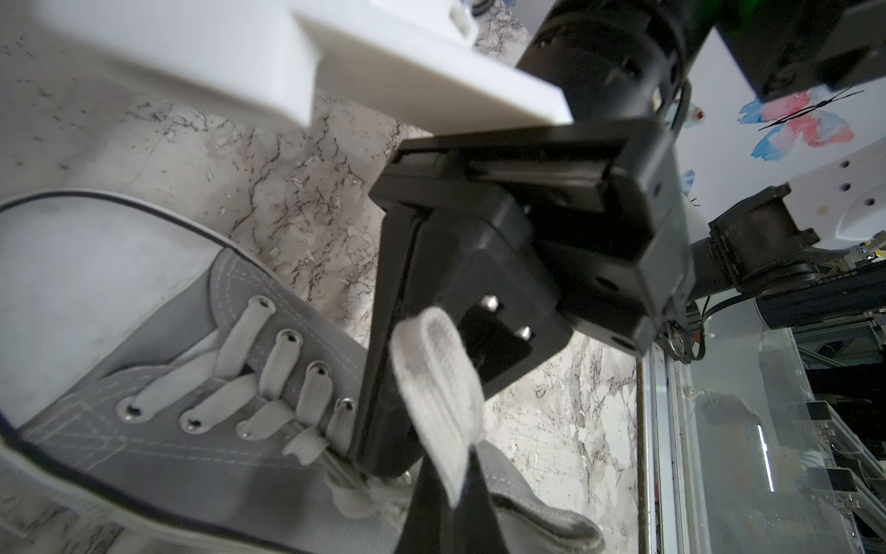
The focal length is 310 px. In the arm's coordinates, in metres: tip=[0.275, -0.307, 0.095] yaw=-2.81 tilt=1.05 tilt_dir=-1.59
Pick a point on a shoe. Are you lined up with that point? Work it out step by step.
Shoe: pixel (180, 391)
Where the gripper would land if it went straight down: (364, 457)
Error right in the image ≈ -0.075 m
Error up in the image ≈ 0.018 m
Image right, in the arm's axes = (cos(yaw), sin(yaw)) = (cos(-2.81), sin(-2.81)) = (-0.946, -0.326)
Image up, in the arm's axes = (-sin(yaw), cos(yaw)) = (0.326, -0.946)
Move = error right × image right + error up × image up = -0.075 × (-0.946, -0.326) + 0.018 × (0.326, -0.946) = (0.077, 0.007) m
Target = tip + move = (0.275, -0.307) + (0.077, 0.007) = (0.352, -0.300) m
Length of the move = √(0.077² + 0.007²) = 0.077 m
Lined up (within 0.02 m)? 0.077 ≥ 0.02, so no
